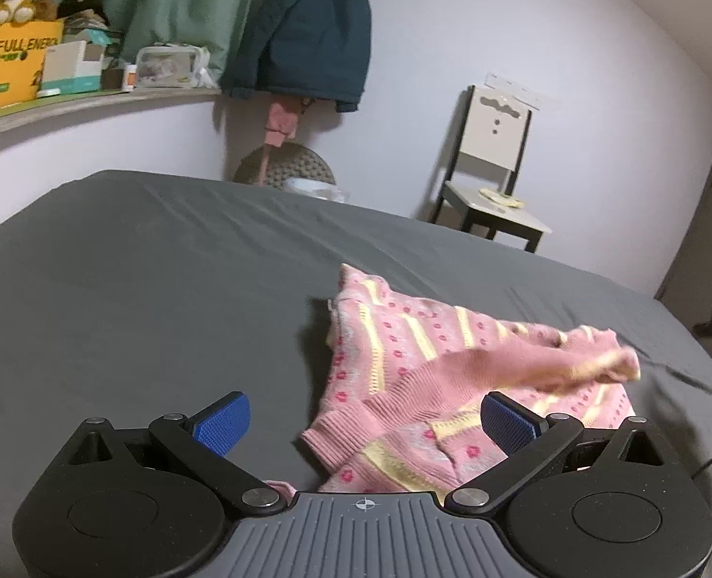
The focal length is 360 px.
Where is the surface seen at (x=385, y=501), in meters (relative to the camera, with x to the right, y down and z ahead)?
(0.006, 0.040, 0.059)

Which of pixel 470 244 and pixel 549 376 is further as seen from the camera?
pixel 470 244

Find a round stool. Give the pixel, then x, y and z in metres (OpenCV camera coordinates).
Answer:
(283, 167), at (-0.345, -0.585, 1.628)

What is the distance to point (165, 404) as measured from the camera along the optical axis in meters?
0.212

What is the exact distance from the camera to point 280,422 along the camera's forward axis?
0.231 metres

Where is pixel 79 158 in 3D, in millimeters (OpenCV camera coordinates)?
(-533, -261, 504)

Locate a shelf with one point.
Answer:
[78, 105]

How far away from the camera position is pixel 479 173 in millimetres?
1676

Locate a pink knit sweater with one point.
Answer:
(413,354)

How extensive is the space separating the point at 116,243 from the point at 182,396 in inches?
9.94

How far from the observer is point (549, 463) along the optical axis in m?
0.069

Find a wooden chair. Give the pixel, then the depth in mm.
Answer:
(492, 142), 1566 mm

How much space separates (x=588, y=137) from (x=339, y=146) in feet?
4.585

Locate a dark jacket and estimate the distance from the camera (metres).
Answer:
(308, 39), 1.038 metres

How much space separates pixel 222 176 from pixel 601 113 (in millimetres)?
2084

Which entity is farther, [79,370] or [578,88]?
[578,88]

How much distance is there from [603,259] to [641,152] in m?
0.782

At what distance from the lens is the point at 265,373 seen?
10.45 inches

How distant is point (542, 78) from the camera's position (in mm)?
1445

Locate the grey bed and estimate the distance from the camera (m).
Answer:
(150,288), 0.312 m

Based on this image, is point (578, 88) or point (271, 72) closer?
point (271, 72)

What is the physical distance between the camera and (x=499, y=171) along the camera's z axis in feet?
5.471

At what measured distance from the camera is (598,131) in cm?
156.0
